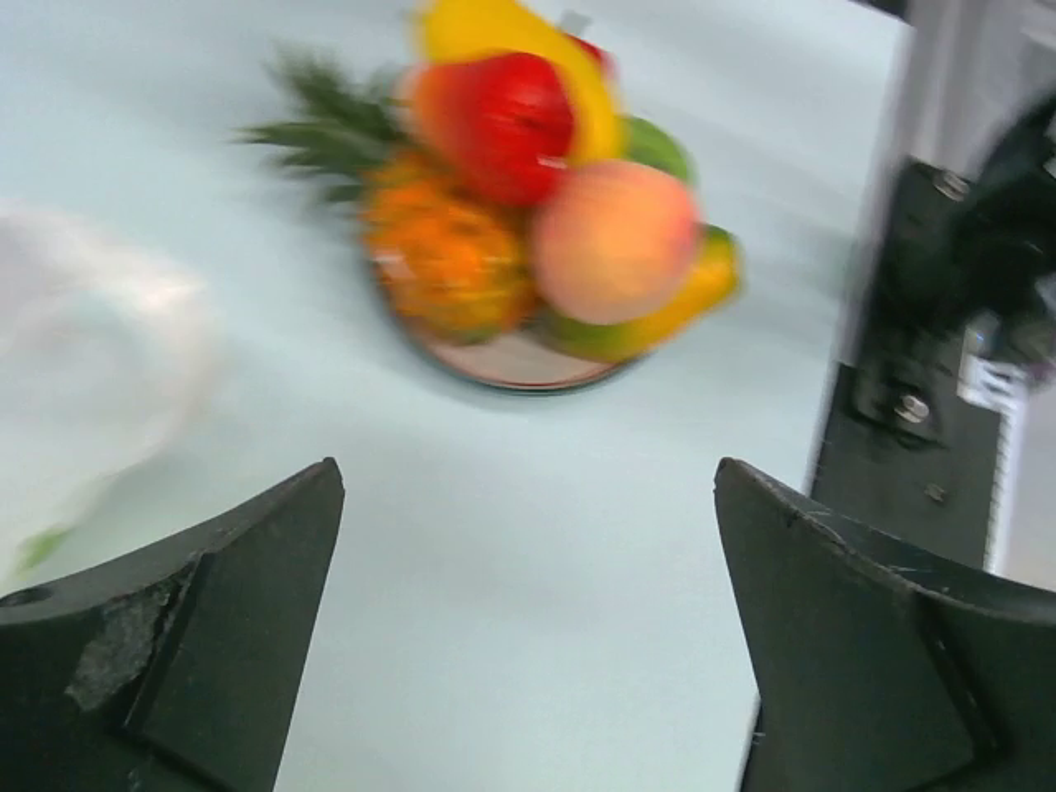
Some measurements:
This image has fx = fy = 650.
* **the red fruit @ [492, 114] depth (from camera) (cm):** 25
* **the peach @ [617, 231] depth (from camera) (cm):** 26
* **the green fruit @ [650, 147] depth (from camera) (cm):** 36
